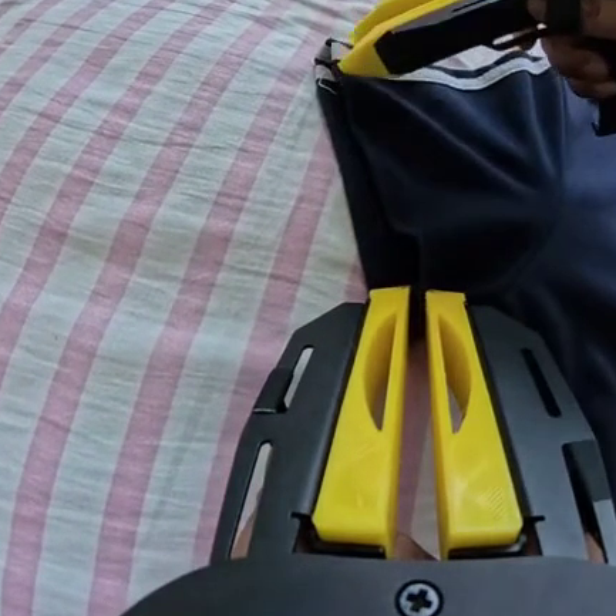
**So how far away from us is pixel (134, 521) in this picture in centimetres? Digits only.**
18.4

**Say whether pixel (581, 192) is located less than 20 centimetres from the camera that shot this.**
No.

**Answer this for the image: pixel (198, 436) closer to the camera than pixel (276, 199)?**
Yes.

